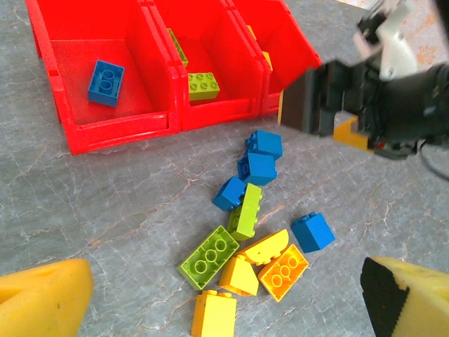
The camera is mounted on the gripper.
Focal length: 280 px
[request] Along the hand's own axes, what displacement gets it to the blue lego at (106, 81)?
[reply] Shift 0.140 metres left, 0.024 metres up and 0.264 metres forward.
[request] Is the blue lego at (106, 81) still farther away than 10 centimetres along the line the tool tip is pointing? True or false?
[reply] True
